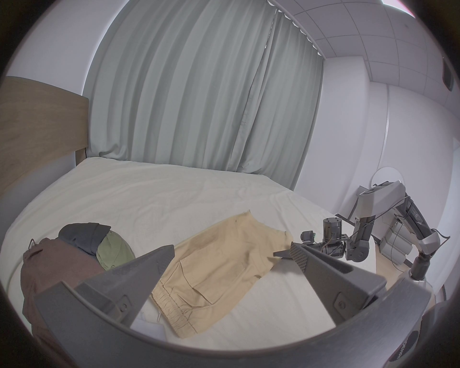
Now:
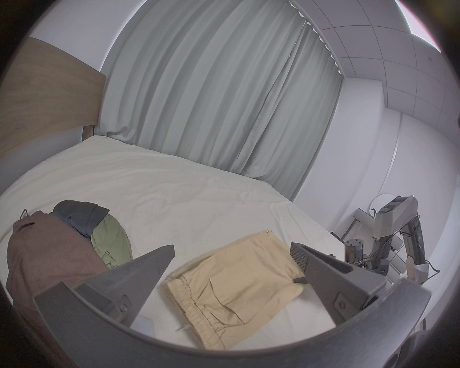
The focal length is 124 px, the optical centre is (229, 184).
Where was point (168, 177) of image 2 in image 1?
[164, 186]
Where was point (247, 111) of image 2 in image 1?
[232, 108]
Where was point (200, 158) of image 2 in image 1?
[194, 162]
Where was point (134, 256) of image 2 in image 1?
hidden
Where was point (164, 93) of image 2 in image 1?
[148, 105]
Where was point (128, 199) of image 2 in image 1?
[128, 214]
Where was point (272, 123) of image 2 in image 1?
[259, 116]
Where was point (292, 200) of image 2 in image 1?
[292, 188]
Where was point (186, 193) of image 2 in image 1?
[184, 198]
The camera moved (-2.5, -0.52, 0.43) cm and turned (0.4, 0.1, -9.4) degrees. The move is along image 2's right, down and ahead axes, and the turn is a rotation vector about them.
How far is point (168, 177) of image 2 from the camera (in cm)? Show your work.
Match in image 1: (164, 186)
Lens distortion: too large to triangulate
Depth by eye ~ 62.2 cm
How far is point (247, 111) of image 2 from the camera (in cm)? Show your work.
Match in image 1: (232, 108)
Lens distortion: too large to triangulate
Depth by eye ~ 112.8 cm
